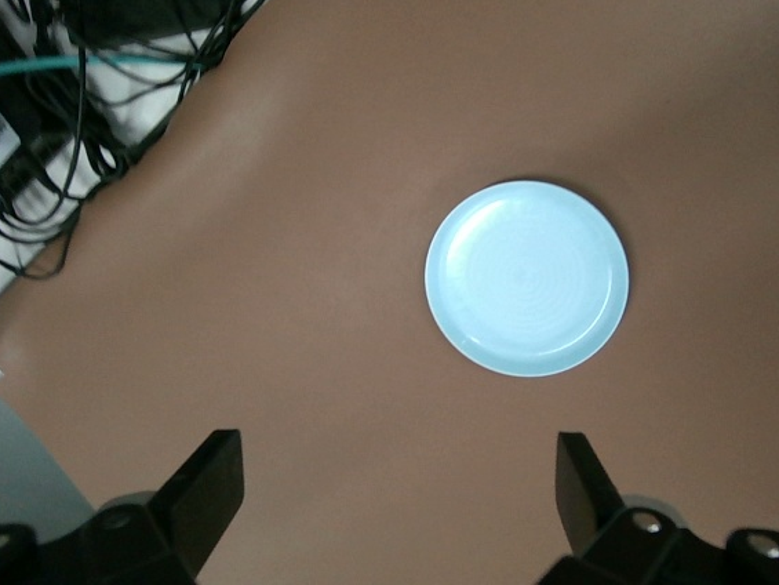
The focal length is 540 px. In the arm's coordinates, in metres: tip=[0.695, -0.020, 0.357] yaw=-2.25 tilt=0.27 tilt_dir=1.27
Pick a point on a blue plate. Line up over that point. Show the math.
Blue plate: pixel (525, 261)
Going straight down, the gripper lands at: (515, 257)
Error right in the image ≈ 0.009 m
Error up in the image ≈ -0.003 m
Image right, in the arm's axes = (cos(yaw), sin(yaw)) = (cos(-2.25), sin(-2.25)) = (-0.628, -0.778)
Image up, in the arm's axes = (-sin(yaw), cos(yaw)) = (0.778, -0.628)
Move = error right · image right + error up · image up = 0.009 · (-0.628, -0.778) + (-0.003) · (0.778, -0.628) = (-0.008, -0.005) m
Goal = tip + move = (0.695, -0.020) + (-0.008, -0.005) = (0.687, -0.025) m
Length of the move = √((-0.008)² + (-0.005)²) = 0.009 m
Lined up before moving (within 0.02 m)? 0.009 < 0.02, so yes
